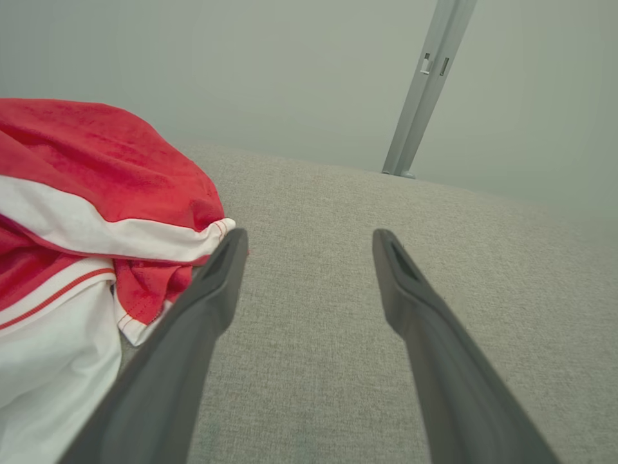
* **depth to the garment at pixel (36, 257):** 7.1 in
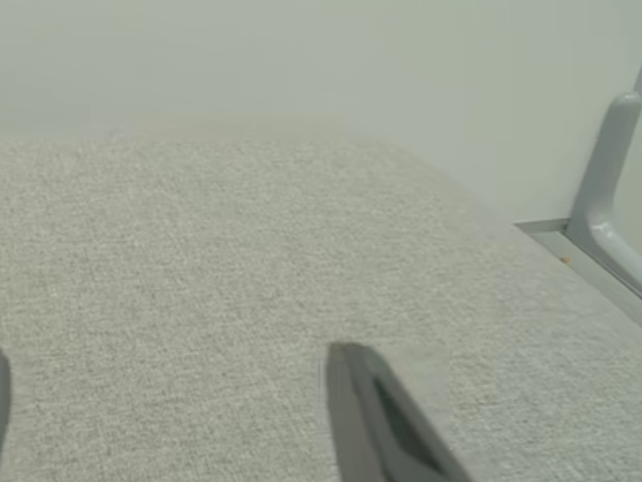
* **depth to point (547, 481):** 10.6 in
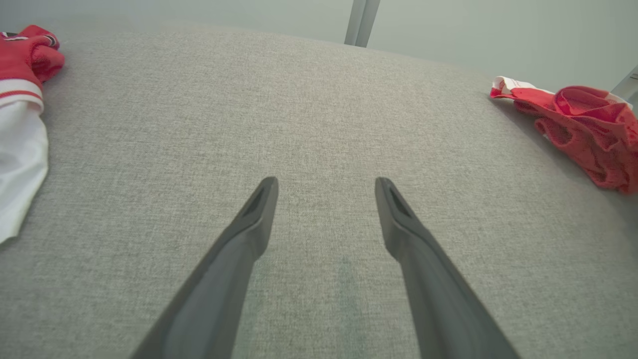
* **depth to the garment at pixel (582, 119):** 8.7 in
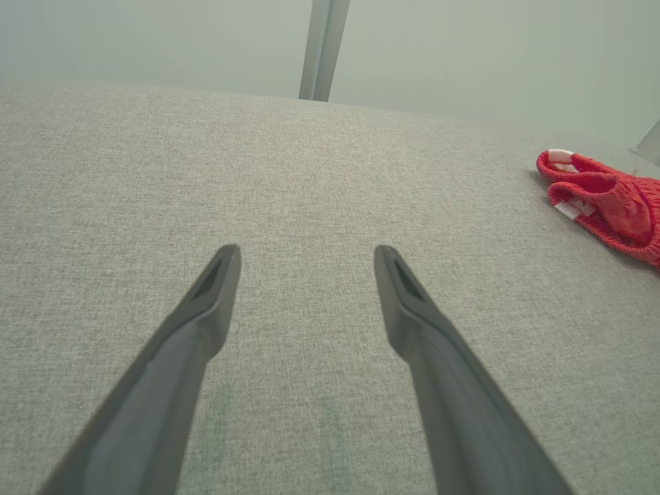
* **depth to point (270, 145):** 11.3 in
